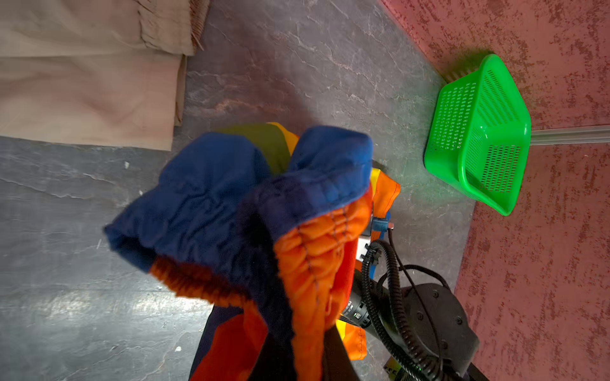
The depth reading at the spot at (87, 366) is twenty-two centimetres.
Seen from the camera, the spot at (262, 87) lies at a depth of twenty-eight centimetres.
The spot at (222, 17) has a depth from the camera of twenty-five centimetres.
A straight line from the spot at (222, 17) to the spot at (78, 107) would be seventeen centimetres long.
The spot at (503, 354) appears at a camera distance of sixty-one centimetres.
